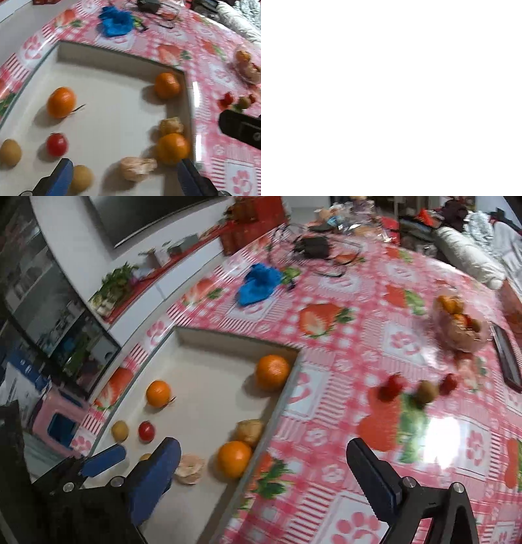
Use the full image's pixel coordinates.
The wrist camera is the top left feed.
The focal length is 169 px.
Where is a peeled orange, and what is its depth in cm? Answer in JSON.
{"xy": [137, 167], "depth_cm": 15.0}
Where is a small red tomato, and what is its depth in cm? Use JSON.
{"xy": [57, 144], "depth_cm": 15.4}
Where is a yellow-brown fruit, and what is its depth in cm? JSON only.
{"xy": [81, 178], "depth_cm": 13.7}
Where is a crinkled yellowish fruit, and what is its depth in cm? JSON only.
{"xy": [172, 125], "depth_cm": 18.9}
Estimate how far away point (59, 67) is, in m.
0.239
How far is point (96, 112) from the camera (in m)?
0.207
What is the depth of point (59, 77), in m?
0.227
